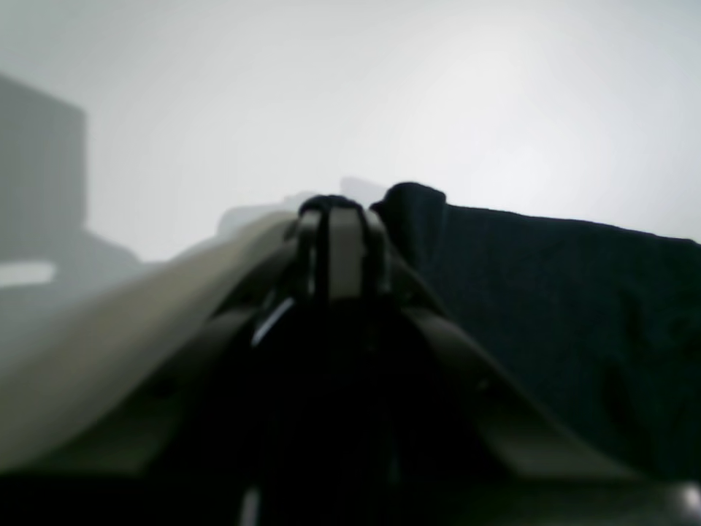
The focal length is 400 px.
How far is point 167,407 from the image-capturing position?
57 mm

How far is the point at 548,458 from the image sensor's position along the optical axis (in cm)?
5.3

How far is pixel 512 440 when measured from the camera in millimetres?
55

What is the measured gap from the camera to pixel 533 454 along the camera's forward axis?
0.053 metres

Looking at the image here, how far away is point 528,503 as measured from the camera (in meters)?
0.038

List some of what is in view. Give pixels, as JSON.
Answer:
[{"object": "cloth", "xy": [594, 307]}]
